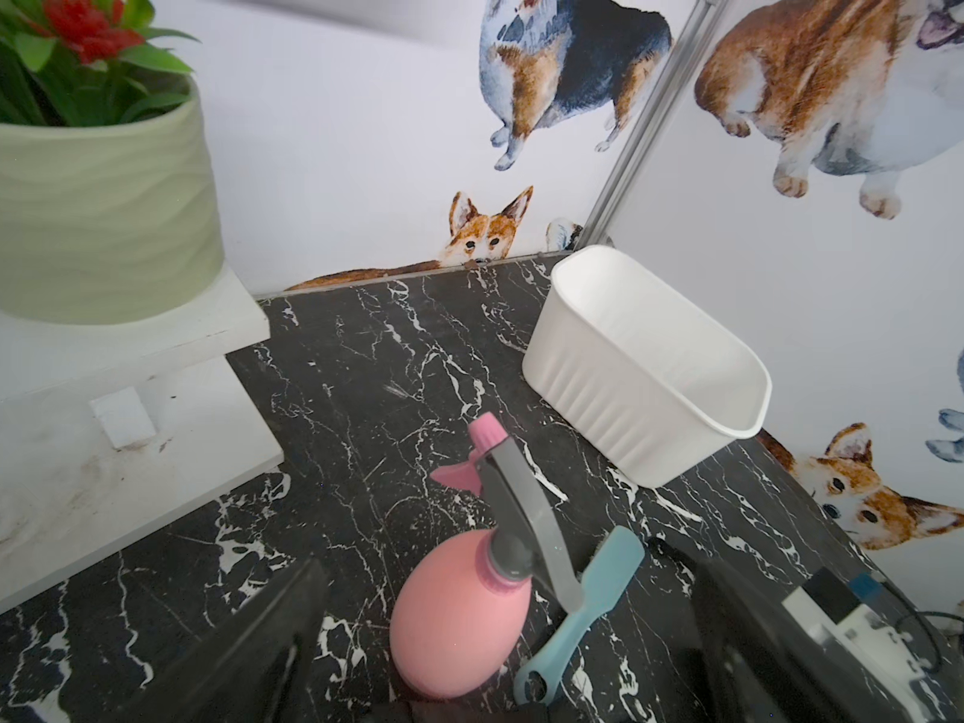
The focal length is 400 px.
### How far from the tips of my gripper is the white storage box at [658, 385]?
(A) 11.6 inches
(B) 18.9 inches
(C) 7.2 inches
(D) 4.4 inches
(A) 11.6 inches

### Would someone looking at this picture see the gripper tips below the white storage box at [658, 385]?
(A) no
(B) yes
(B) yes

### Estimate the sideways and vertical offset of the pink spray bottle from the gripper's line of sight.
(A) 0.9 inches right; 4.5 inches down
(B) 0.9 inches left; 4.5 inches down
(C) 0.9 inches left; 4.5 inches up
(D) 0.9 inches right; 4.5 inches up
(B) 0.9 inches left; 4.5 inches down

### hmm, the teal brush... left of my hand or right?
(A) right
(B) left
(A) right

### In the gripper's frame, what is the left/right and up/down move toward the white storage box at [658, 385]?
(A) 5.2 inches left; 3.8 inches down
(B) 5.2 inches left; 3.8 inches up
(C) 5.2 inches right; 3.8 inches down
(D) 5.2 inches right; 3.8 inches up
(C) 5.2 inches right; 3.8 inches down

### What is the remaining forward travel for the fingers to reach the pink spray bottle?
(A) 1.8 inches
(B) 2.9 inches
(B) 2.9 inches

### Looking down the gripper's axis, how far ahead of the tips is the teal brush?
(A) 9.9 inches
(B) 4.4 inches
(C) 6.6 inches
(C) 6.6 inches

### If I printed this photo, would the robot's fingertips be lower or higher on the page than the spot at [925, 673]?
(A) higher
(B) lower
(A) higher

